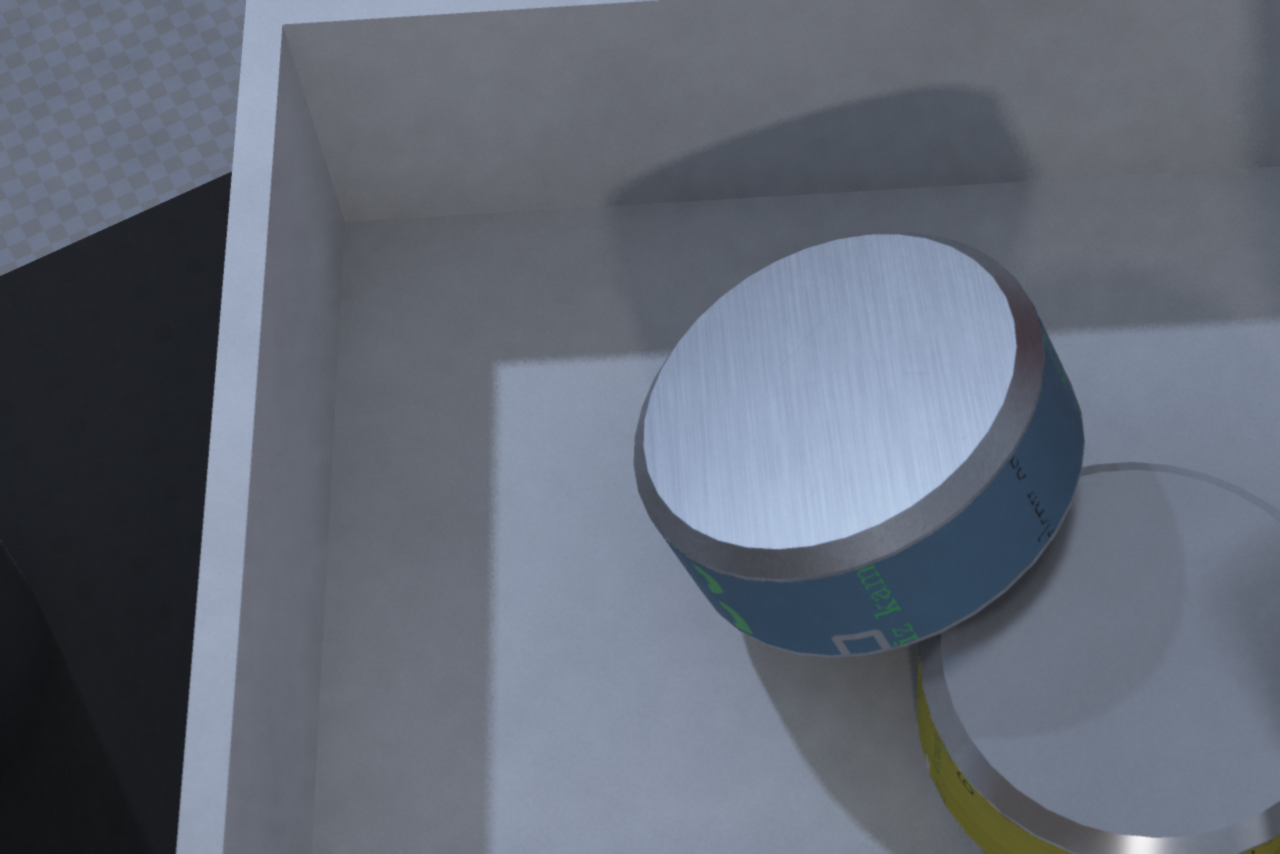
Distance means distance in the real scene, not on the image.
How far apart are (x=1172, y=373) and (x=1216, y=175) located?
55 mm

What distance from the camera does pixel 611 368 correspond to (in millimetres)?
552

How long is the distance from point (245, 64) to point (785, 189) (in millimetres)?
131

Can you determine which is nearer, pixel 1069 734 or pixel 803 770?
pixel 1069 734

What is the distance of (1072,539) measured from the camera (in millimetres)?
483

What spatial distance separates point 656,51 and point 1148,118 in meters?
0.112

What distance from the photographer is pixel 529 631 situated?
521 mm

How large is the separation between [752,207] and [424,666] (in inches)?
5.28

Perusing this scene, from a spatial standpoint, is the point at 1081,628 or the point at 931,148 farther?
the point at 931,148

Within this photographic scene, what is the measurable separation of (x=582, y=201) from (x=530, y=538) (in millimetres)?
87

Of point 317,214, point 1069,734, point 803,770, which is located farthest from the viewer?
point 317,214

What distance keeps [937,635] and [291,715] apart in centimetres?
12.8

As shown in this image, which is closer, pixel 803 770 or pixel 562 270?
pixel 803 770

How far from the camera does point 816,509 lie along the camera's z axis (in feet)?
1.506

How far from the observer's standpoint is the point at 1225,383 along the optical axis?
0.538 metres

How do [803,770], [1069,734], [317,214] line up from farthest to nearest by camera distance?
[317,214], [803,770], [1069,734]

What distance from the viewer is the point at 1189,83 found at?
538mm

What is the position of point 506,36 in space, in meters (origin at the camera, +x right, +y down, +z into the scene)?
(-0.028, -0.082, 0.521)

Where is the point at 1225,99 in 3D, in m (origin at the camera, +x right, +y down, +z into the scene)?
(0.129, -0.072, 0.543)

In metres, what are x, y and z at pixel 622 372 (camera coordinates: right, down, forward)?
(-0.004, -0.012, 0.551)

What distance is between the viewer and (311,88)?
53.5 centimetres

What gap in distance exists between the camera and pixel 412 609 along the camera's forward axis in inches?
20.70

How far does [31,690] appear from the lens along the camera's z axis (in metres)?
0.519
